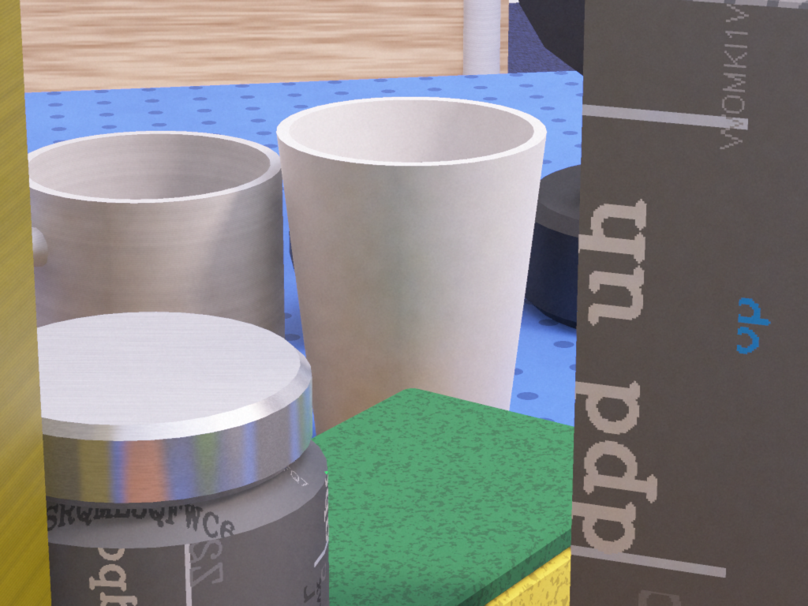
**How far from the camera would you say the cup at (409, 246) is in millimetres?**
569 mm.

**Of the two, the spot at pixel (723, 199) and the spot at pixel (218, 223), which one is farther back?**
The spot at pixel (218, 223).

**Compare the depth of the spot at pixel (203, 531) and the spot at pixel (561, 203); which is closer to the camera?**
The spot at pixel (203, 531).

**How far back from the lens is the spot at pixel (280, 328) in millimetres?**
616 mm.

